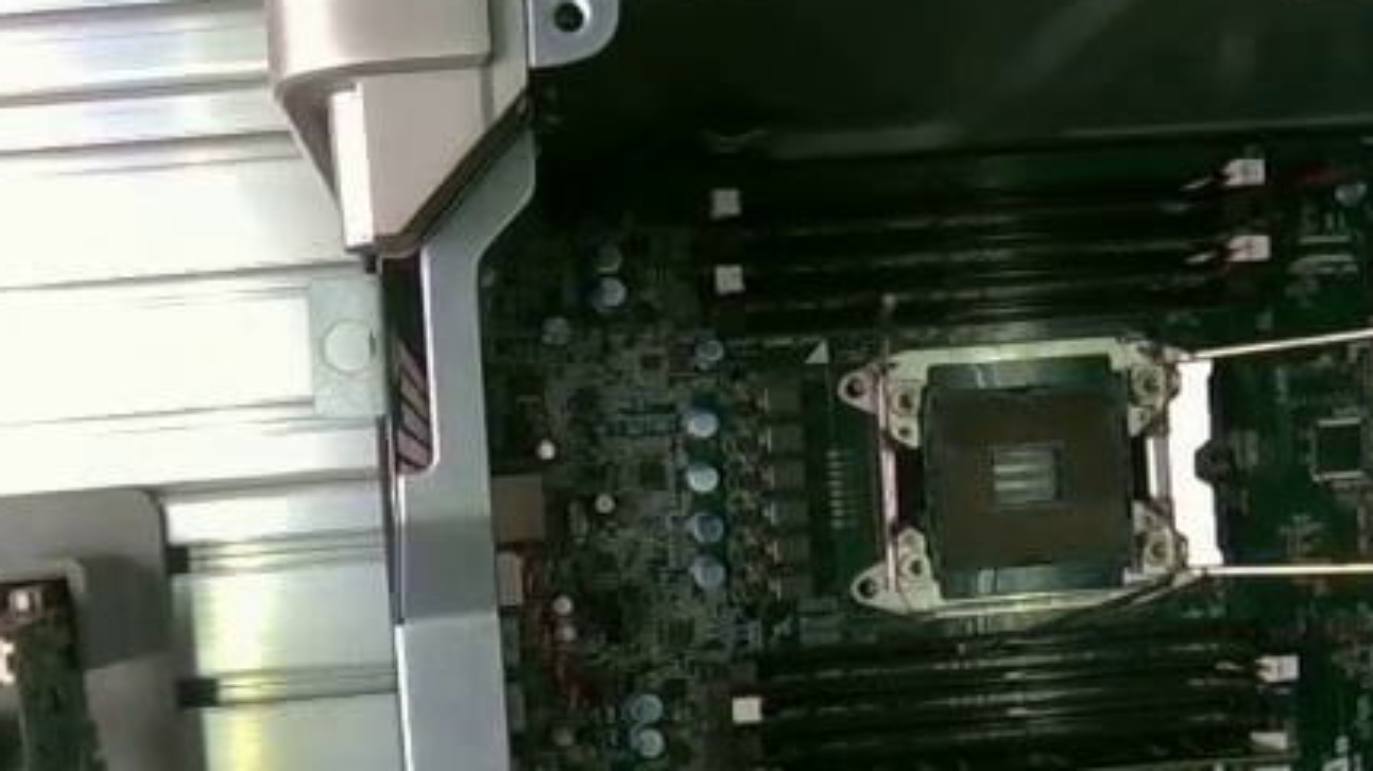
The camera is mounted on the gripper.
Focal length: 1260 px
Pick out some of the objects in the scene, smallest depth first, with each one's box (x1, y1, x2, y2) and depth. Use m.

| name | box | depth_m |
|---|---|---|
| black RAM slot | [717, 156, 1265, 223] | 0.344 |
| black RAM slot | [755, 634, 1262, 710] | 0.348 |
| black RAM slot | [714, 268, 1252, 338] | 0.349 |
| black RAM slot | [707, 194, 1230, 249] | 0.350 |
| black RAM slot | [704, 229, 1220, 293] | 0.350 |
| black RAM slot | [758, 659, 1262, 720] | 0.353 |
| black RAM slot | [765, 698, 1274, 758] | 0.354 |
| black RAM slot | [758, 618, 1271, 672] | 0.354 |
| black RAM slot | [758, 675, 1265, 749] | 0.355 |

